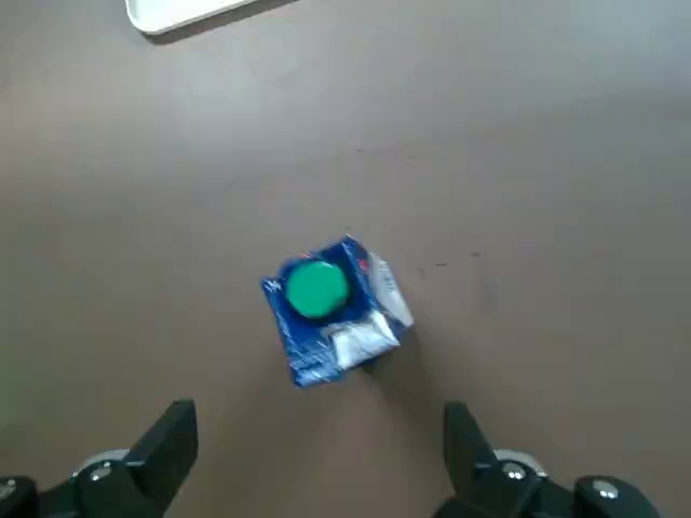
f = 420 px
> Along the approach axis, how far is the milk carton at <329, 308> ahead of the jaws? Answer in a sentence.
Ignoring sideways offset, the milk carton at <329, 308> is ahead of the fingertips along the gripper's axis by 8.9 centimeters.
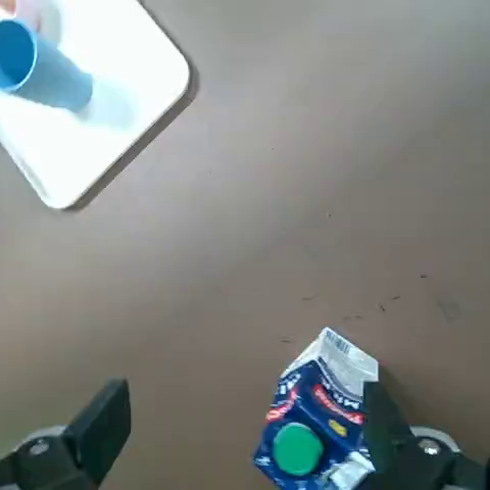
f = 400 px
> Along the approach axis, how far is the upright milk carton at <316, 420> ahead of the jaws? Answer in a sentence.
Ignoring sideways offset, the upright milk carton at <316, 420> is ahead of the fingertips along the gripper's axis by 10.8 centimeters.
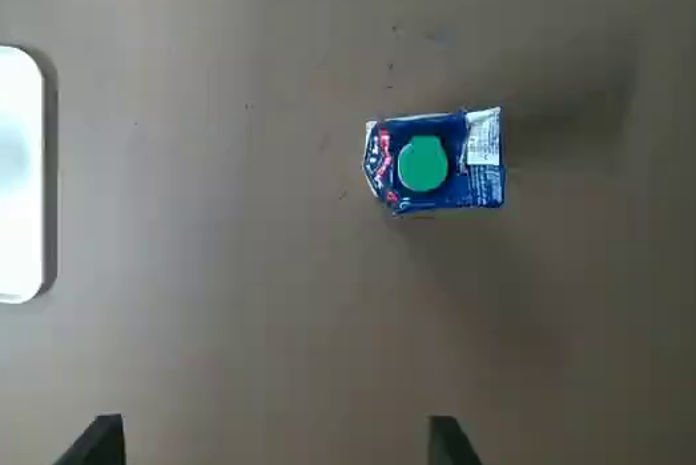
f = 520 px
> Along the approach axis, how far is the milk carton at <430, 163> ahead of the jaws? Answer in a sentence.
Ignoring sideways offset, the milk carton at <430, 163> is ahead of the fingertips along the gripper's axis by 19.1 centimeters.
